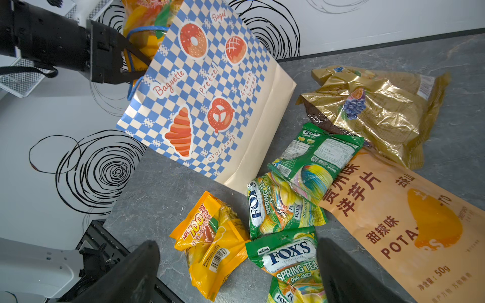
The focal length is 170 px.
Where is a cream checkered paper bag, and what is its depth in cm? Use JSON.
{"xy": [204, 111], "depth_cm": 27.1}
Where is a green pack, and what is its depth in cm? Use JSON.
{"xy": [317, 155], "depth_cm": 35.3}
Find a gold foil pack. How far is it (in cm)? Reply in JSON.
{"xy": [383, 106], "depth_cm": 32.4}
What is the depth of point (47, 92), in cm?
51.7
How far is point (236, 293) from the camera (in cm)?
34.0
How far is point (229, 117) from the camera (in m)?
0.301
